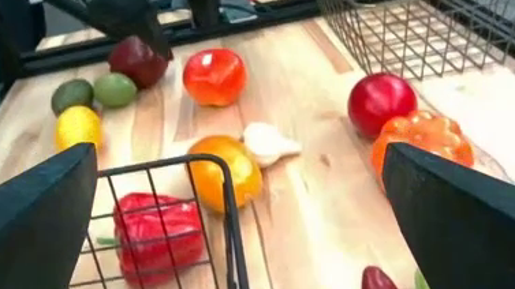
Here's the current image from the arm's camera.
**With y pointing up, when moving the mouse from the garlic to the tomato at (216, 74), is the vertical offset negative or positive?**
Positive.

**If only the red pepper at (161, 241) can be moved, which way, left or right, should it go in the camera image to line up with the gripper?**
Right.

**Supposing the image were spun a quarter turn twice, would the garlic lie to the left or right of the red pepper at (161, 241)?**
Left.

